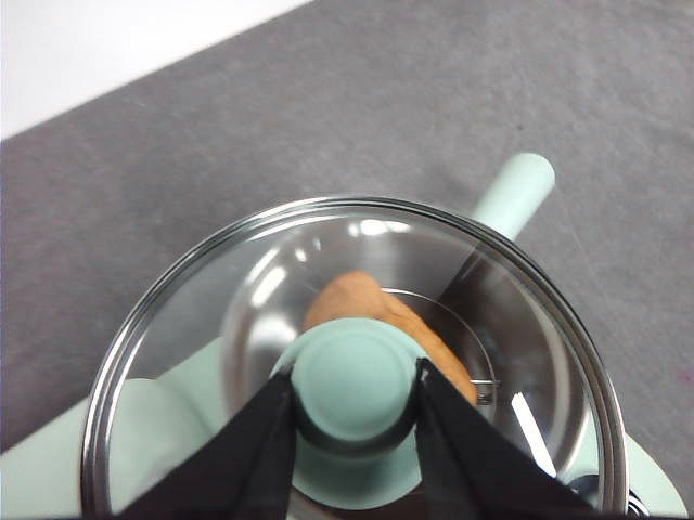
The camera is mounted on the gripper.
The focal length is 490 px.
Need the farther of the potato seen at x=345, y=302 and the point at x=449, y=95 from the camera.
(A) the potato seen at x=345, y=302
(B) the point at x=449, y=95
(B) the point at x=449, y=95
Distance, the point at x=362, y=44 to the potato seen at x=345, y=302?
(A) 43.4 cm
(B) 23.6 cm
(A) 43.4 cm
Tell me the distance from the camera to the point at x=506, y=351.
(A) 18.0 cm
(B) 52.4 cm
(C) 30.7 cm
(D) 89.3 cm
(A) 18.0 cm
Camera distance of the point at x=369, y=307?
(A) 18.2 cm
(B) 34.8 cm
(A) 18.2 cm
